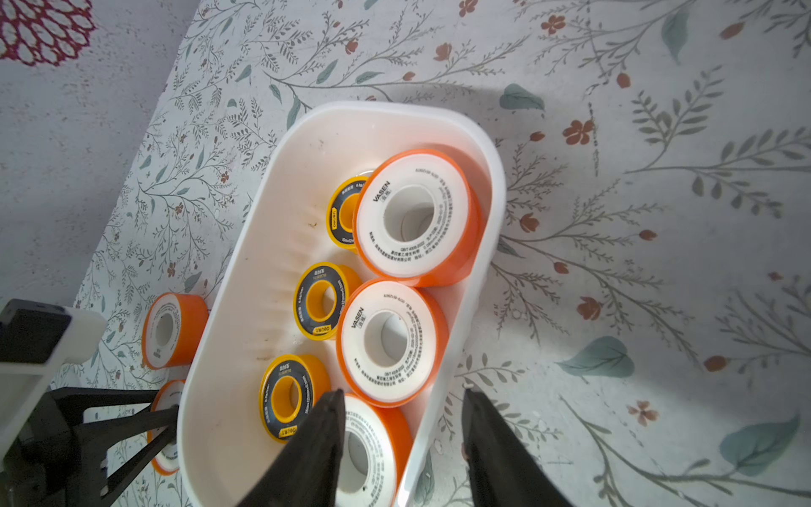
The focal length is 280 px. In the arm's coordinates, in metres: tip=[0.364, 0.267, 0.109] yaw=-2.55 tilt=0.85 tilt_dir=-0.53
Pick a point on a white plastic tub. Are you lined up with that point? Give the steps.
White plastic tub: pixel (245, 271)
Spot straight below the gripper: (434, 394)
Offset right in the picture ≈ -0.141 m
Offset up in the picture ≈ 0.061 m
Picture right, in the arm's axes = (cos(yaw), sin(yaw)) = (cos(-2.55), sin(-2.55)) = (-0.830, -0.558)
Picture up, in the arm's axes = (-sin(yaw), cos(yaw)) = (0.558, -0.830)
Move = offset right * picture right + offset up * picture up = -0.141 * (-0.830, -0.558) + 0.061 * (0.558, -0.830) = (0.151, 0.028) m
Target = tip + move = (0.364, 0.267) + (0.151, 0.028) = (0.515, 0.295) m
Length of the move = sqrt(0.151^2 + 0.028^2) = 0.154 m
Lined up (within 0.02 m)? 0.154 >= 0.02, so no
